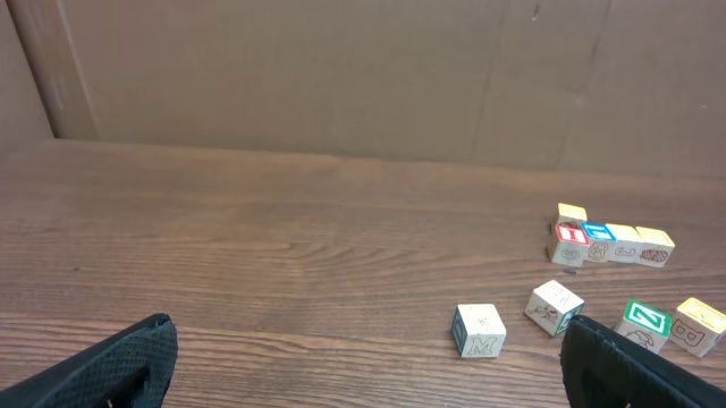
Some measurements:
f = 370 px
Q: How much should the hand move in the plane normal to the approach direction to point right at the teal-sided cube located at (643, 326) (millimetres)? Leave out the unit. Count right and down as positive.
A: [219, 139]
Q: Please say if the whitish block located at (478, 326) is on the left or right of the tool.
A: right
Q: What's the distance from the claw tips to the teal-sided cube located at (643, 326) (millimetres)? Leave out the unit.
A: 297
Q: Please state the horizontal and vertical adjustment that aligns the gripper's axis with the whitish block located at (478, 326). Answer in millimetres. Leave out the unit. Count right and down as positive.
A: [87, 132]
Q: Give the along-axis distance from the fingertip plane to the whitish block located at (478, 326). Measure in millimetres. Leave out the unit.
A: 137
